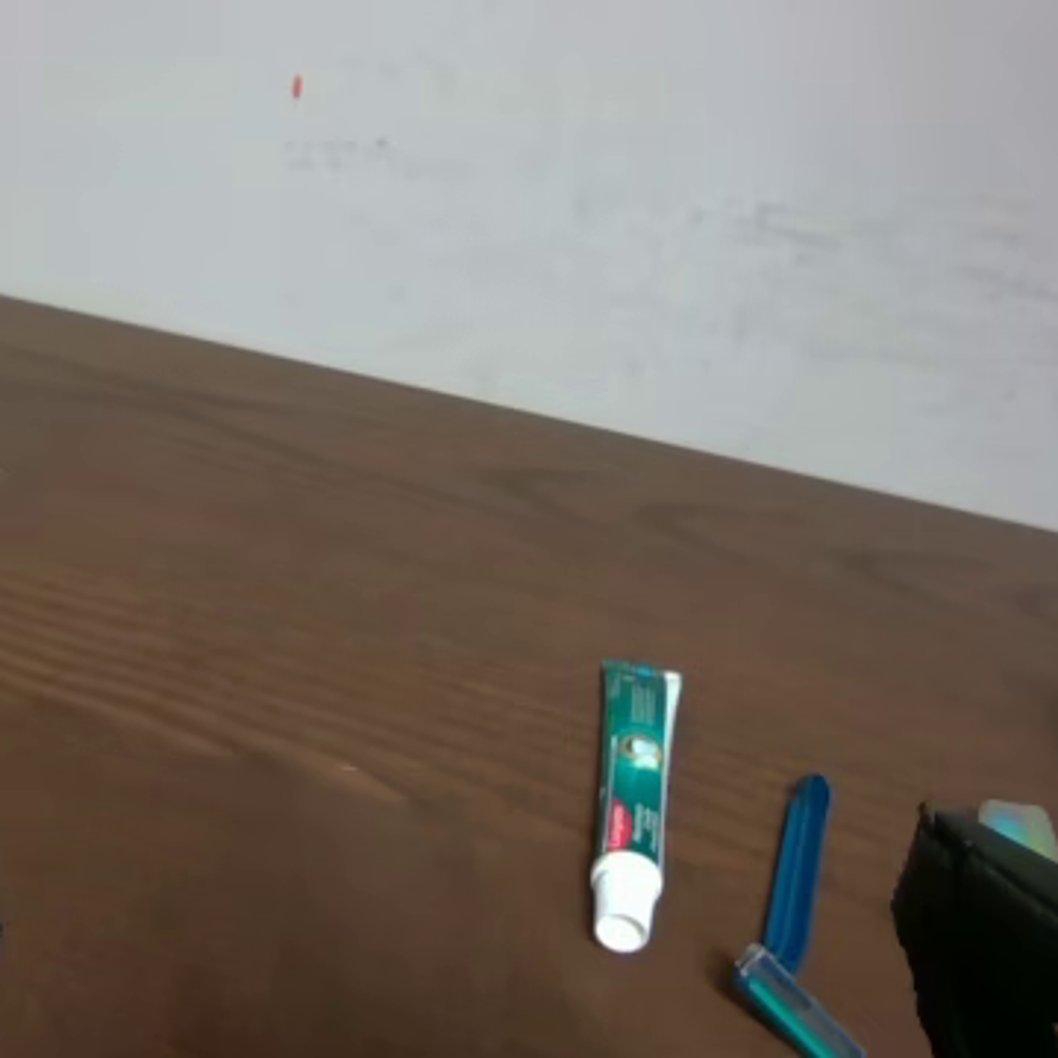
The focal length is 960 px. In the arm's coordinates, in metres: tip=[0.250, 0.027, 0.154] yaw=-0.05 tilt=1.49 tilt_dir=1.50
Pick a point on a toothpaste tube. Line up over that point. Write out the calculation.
Toothpaste tube: at (636, 794)
Where the gripper would land: below the picture
Gap right in the picture ≈ 0.097 m
Gap up in the picture ≈ 0.162 m
Picture right, in the arm's axes = (cos(yaw), sin(yaw)) = (cos(-0.05), sin(-0.05)) = (0.999, -0.050)
Picture up, in the arm's axes = (-sin(yaw), cos(yaw)) = (0.050, 0.999)
Move = gap right × picture right + gap up × picture up = 0.097 × (0.999, -0.050) + 0.162 × (0.050, 0.999) = (0.105, 0.157) m
Goal = tip + move = (0.250, 0.027) + (0.105, 0.157) = (0.355, 0.184) m
Distance to move = √(0.105² + 0.157²) = 0.189 m
Lined up to begin with (within 0.02 m)? 0.189 ≥ 0.02, so no
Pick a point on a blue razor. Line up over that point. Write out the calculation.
Blue razor: at (792, 900)
Where the gripper would land: below the picture
Gap right in the picture ≈ 0.151 m
Gap up in the picture ≈ 0.140 m
Picture right, in the arm's axes = (cos(yaw), sin(yaw)) = (cos(-0.05), sin(-0.05)) = (0.999, -0.050)
Picture up, in the arm's axes = (-sin(yaw), cos(yaw)) = (0.050, 0.999)
Move = gap right × picture right + gap up × picture up = 0.151 × (0.999, -0.050) + 0.140 × (0.050, 0.999) = (0.158, 0.132) m
Goal = tip + move = (0.250, 0.027) + (0.158, 0.132) = (0.408, 0.159) m
Distance to move = √(0.158² + 0.132²) = 0.206 m
Lined up to begin with (within 0.02 m)? 0.206 ≥ 0.02, so no
